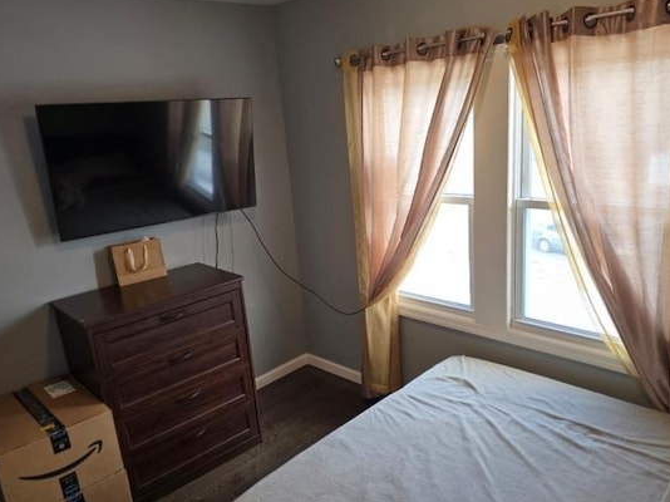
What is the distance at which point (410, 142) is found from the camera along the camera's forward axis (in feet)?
8.31

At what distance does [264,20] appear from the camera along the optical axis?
3135 mm

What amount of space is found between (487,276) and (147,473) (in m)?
1.88

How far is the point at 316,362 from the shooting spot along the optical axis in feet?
11.9

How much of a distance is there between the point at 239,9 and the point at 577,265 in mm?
2326

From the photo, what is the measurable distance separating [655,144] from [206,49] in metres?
2.29

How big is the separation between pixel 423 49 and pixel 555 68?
64cm

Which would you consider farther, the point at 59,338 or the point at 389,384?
the point at 389,384

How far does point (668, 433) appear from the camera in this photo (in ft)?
5.87

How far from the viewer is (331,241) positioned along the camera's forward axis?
3.24 metres

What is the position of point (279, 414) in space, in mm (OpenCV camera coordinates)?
(-336, 994, 3086)

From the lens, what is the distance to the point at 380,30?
263 centimetres

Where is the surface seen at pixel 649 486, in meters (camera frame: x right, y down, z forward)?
(1.00, 0.75, 1.56)

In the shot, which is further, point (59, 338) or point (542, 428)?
point (59, 338)

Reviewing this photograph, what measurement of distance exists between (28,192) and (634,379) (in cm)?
279

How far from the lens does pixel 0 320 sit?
236 centimetres

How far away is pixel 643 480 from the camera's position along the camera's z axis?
1594mm

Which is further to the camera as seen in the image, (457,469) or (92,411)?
(92,411)

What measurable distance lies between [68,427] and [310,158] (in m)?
1.95

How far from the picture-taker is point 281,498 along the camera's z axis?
165cm

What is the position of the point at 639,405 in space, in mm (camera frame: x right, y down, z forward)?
(1245, 634, 2024)

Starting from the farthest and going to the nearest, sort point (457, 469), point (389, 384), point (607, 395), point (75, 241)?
point (389, 384) → point (75, 241) → point (607, 395) → point (457, 469)

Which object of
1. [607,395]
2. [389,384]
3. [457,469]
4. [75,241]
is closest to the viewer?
[457,469]
